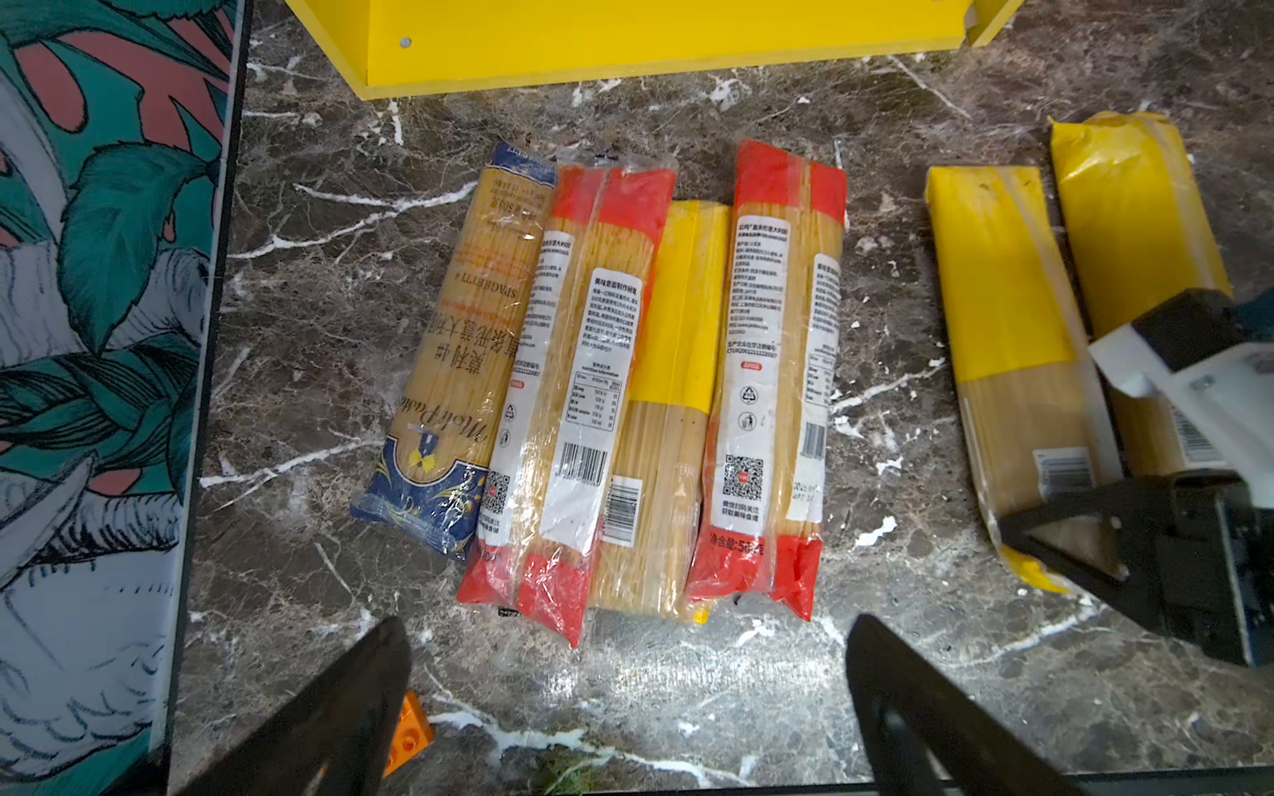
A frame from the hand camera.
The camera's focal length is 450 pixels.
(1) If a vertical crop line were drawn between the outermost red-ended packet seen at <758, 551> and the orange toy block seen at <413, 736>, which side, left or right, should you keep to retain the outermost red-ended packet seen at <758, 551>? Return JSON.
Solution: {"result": "right"}
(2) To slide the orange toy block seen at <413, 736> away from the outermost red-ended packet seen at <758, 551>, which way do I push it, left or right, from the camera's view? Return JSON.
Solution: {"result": "left"}
